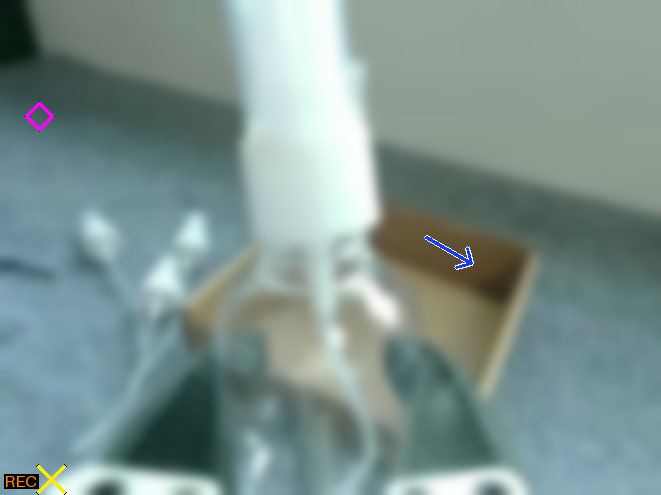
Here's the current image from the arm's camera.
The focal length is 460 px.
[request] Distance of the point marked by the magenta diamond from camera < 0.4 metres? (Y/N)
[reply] N
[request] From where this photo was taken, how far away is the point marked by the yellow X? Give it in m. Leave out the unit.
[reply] 0.208
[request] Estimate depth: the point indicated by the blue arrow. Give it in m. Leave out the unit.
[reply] 0.318
